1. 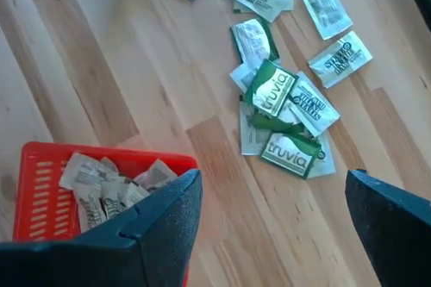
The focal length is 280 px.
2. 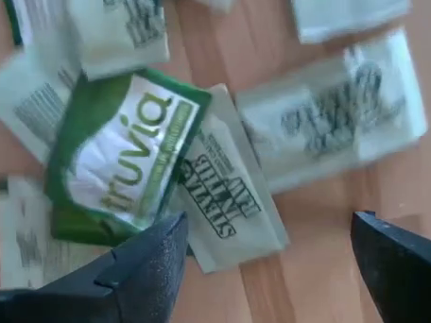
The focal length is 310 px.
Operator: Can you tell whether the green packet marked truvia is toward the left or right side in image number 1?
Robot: right
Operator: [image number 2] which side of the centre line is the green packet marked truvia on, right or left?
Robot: left
